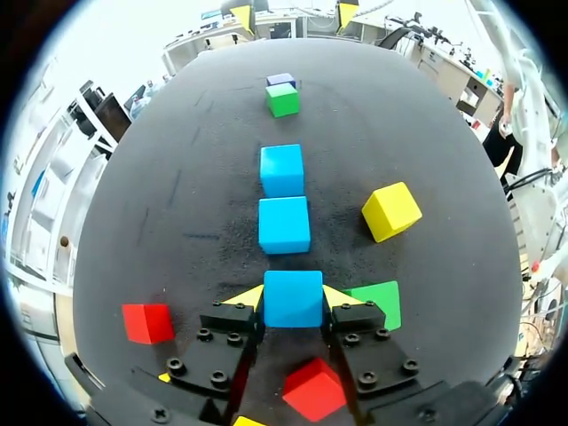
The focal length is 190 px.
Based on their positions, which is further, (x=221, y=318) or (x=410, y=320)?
(x=410, y=320)

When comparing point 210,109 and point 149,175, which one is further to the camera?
point 210,109

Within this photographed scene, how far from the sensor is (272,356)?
10.4 cm

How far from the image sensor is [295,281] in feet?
0.307

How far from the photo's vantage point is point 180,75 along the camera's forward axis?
12.48 inches

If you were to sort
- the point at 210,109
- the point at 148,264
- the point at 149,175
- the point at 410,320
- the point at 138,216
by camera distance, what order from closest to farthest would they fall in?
the point at 410,320, the point at 148,264, the point at 138,216, the point at 149,175, the point at 210,109

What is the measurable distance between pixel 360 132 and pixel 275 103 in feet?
0.327

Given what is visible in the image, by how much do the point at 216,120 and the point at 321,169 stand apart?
6.02 inches

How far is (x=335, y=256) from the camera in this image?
0.132m

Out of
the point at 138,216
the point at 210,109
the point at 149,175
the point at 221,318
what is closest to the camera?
the point at 221,318

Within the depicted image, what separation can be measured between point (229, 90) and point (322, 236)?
0.876ft

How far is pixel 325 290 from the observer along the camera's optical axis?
97 millimetres

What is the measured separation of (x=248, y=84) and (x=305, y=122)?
0.480ft

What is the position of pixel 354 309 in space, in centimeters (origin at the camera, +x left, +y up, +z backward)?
(-2.7, -4.1, -7.2)

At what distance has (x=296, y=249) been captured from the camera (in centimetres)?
12.4

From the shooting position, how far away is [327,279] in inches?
4.96

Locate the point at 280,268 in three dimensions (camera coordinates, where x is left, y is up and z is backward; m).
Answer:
(0.009, -0.037, -0.131)

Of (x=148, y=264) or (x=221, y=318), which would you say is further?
(x=148, y=264)

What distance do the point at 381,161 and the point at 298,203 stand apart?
0.108 metres

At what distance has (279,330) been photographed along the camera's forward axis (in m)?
0.112

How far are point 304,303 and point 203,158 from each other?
17.1cm

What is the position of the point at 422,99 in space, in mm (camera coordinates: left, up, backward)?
(-237, 213, -227)

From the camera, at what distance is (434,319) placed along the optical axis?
0.104 meters
